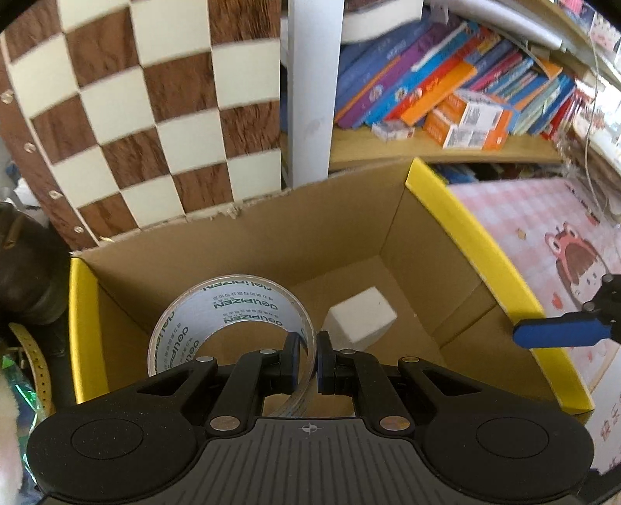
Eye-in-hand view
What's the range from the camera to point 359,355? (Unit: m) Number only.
0.101
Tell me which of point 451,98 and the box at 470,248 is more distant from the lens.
point 451,98
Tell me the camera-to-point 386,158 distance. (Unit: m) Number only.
0.330
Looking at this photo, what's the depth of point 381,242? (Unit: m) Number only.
0.268
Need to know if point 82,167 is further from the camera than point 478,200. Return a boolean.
false
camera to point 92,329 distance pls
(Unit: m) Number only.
0.119
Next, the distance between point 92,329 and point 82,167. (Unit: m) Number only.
0.084
